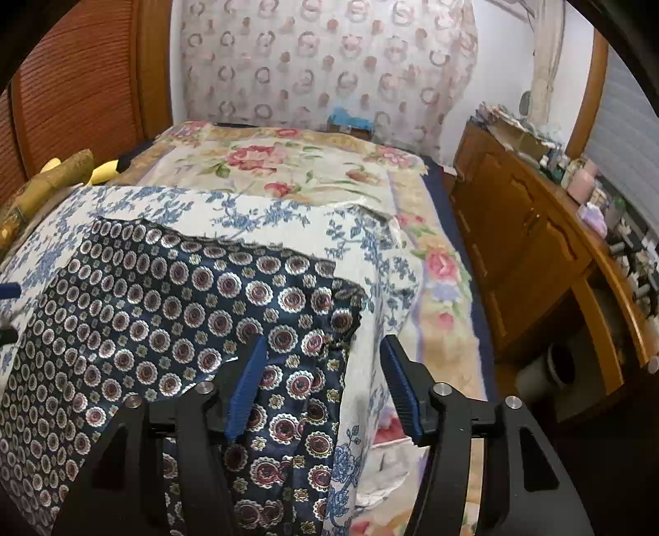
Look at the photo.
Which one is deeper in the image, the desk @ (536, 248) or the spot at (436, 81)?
spot at (436, 81)
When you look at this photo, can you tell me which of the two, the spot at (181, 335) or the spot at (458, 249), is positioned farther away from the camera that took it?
spot at (458, 249)
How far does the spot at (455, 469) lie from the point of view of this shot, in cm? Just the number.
4.1
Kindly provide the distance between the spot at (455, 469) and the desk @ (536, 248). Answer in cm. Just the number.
119.1
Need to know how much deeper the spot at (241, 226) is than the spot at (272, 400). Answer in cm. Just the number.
12.7
